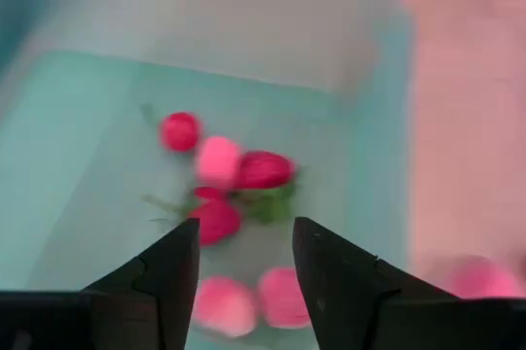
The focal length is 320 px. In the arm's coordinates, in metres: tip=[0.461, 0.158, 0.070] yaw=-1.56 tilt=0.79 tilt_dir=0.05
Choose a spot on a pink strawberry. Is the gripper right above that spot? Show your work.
Pink strawberry: pixel (218, 215)
Spot straight below the gripper: (245, 267)
Offset right in the picture ≈ -0.013 m
Offset up in the picture ≈ 0.021 m
Picture right, in the arm's axes = (cos(yaw), sin(yaw)) = (cos(-1.56), sin(-1.56)) = (0.011, -1.000)
Picture up, in the arm's axes = (-sin(yaw), cos(yaw)) = (1.000, 0.011)
Move = offset right × picture right + offset up × picture up = -0.013 × (0.011, -1.000) + 0.021 × (1.000, 0.011) = (0.021, 0.013) m
New position = tip + move = (0.461, 0.158) + (0.021, 0.013) = (0.482, 0.171) m
Distance to move = √(0.021² + 0.013²) = 0.025 m
Lined up (within 0.02 m)? 0.025 ≥ 0.02, so no
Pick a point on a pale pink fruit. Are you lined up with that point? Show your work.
Pale pink fruit: pixel (282, 304)
Spot straight below the gripper: (245, 267)
Offset right in the picture ≈ 0.016 m
Offset up in the picture ≈ -0.021 m
Picture right, in the arm's axes = (cos(yaw), sin(yaw)) = (cos(-1.56), sin(-1.56)) = (0.011, -1.000)
Picture up, in the arm's axes = (-sin(yaw), cos(yaw)) = (1.000, 0.011)
Move = offset right × picture right + offset up × picture up = 0.016 × (0.011, -1.000) + (-0.021) × (1.000, 0.011) = (-0.021, -0.016) m
New position = tip + move = (0.461, 0.158) + (-0.021, -0.016) = (0.440, 0.142) m
Distance to move = √((-0.021)² + (-0.016)²) = 0.026 m
Lined up (within 0.02 m)? 0.026 ≥ 0.02, so no
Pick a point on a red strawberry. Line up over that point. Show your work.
Red strawberry: pixel (266, 168)
Spot straight below the gripper: (245, 267)
Offset right in the picture ≈ 0.012 m
Offset up in the picture ≈ 0.044 m
Picture right, in the arm's axes = (cos(yaw), sin(yaw)) = (cos(-1.56), sin(-1.56)) = (0.011, -1.000)
Picture up, in the arm's axes = (-sin(yaw), cos(yaw)) = (1.000, 0.011)
Move = offset right × picture right + offset up × picture up = 0.012 × (0.011, -1.000) + 0.044 × (1.000, 0.011) = (0.044, -0.012) m
New position = tip + move = (0.461, 0.158) + (0.044, -0.012) = (0.505, 0.146) m
Distance to move = √(0.044² + (-0.012)²) = 0.046 m
Lined up before moving (within 0.02 m)? 0.046 ≥ 0.02, so no
